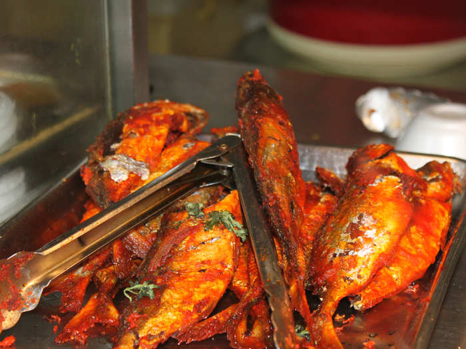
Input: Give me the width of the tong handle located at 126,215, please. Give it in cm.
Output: about 2.1 centimetres
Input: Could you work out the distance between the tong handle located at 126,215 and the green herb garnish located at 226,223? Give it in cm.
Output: about 7.6 centimetres
